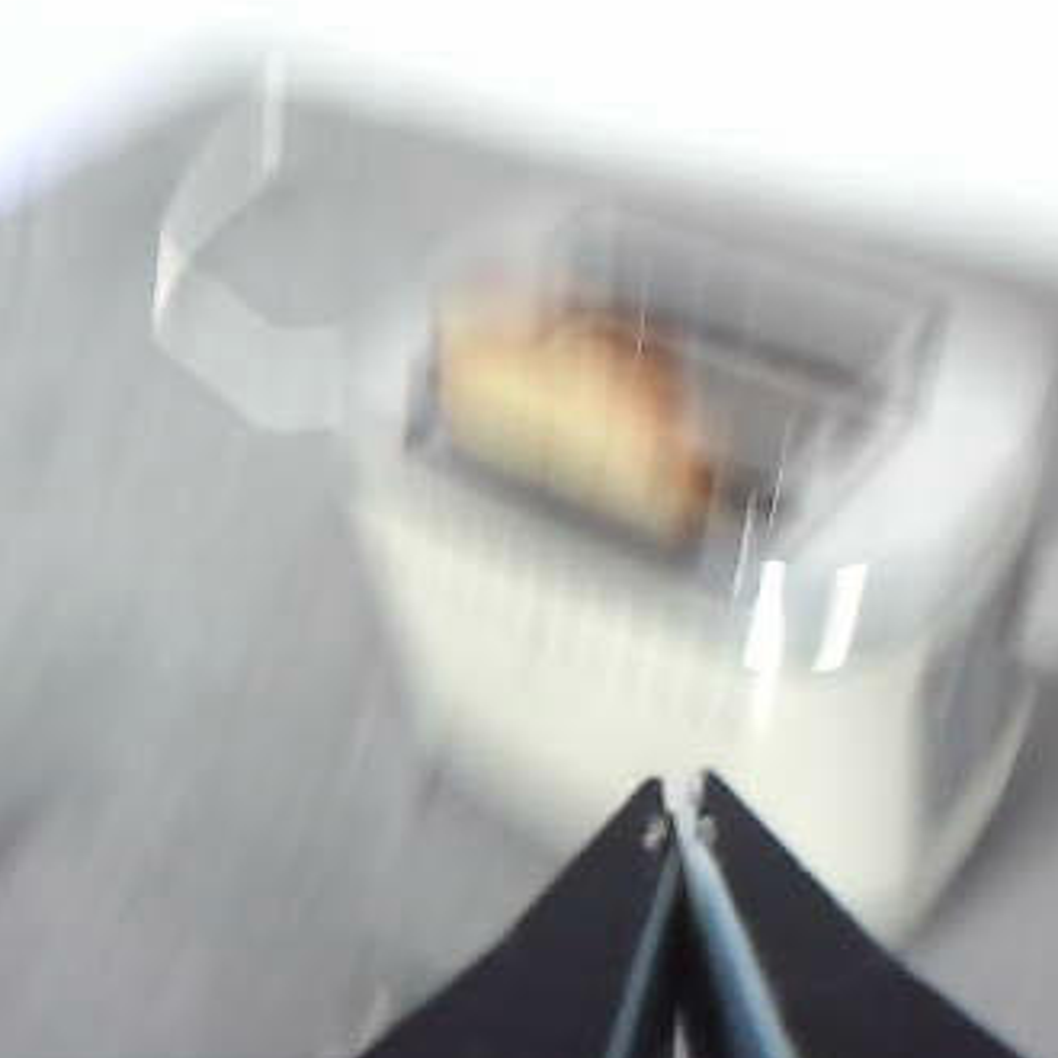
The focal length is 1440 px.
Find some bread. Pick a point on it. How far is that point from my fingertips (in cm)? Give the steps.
Where the fingertips would meet: pixel (694, 880), depth ≈ 12.3 cm
Bread: pixel (553, 395), depth ≈ 48.8 cm
Ahead = object depth - fingertip depth = 48.8 - 12.3 = 36.5 cm
Right of the fingertips ≈ -4.5 cm
Down from the fingertips ≈ -7.6 cm
Distance = √(ahead² + right² + down²) = √(36.5² + (-4.5)² + (-7.6)²) = 37.6 cm
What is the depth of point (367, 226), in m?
0.929
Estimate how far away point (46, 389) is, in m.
0.854
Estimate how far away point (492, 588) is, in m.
0.527
